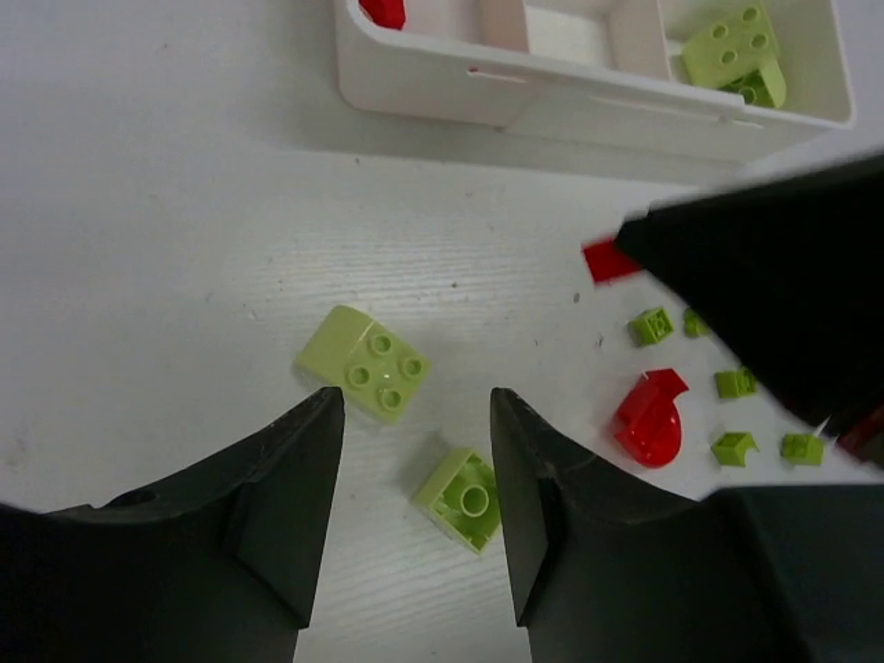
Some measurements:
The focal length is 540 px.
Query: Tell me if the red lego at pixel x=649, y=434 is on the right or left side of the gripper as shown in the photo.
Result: right
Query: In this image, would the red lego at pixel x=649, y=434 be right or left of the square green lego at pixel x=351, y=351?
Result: right
